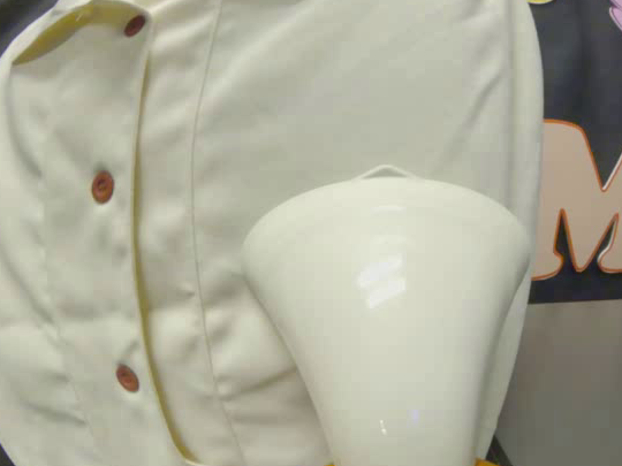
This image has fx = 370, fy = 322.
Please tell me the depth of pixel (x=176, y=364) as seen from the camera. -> 15 cm.
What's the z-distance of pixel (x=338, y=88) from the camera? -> 14 cm.
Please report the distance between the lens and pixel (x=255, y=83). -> 14 cm.
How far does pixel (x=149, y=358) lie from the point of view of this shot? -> 15 cm.
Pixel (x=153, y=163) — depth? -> 15 cm.
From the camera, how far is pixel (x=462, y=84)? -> 14 cm.
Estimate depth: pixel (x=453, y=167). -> 15 cm.
